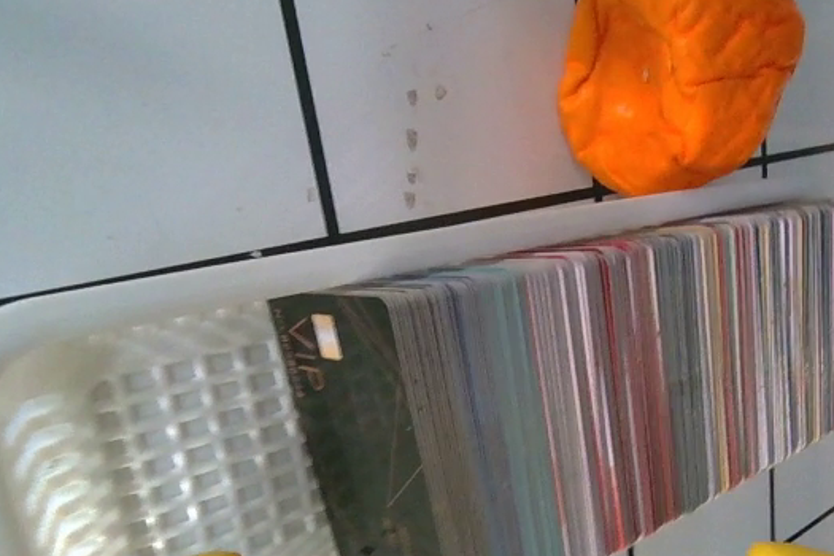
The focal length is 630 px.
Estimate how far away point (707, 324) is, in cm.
18.0
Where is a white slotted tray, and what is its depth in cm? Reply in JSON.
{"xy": [137, 437], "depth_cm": 15.5}
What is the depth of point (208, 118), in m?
0.153
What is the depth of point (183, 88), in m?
0.149
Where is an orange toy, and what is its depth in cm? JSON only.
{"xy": [685, 48], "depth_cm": 16.3}
